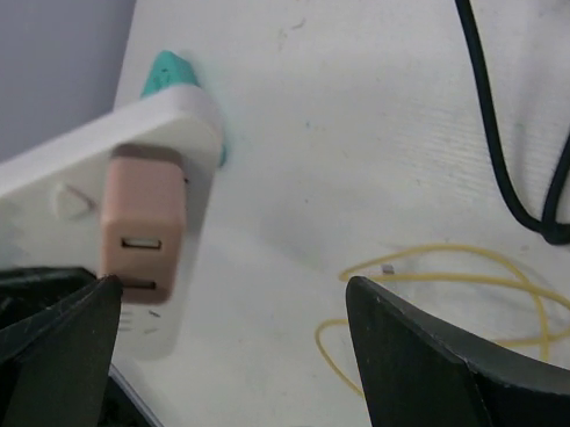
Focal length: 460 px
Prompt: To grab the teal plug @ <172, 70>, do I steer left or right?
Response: left

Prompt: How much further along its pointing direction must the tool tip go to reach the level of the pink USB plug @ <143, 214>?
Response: 1.1cm

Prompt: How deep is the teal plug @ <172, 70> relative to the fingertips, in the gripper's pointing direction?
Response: 35.6cm

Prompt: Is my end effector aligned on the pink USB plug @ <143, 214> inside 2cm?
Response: no

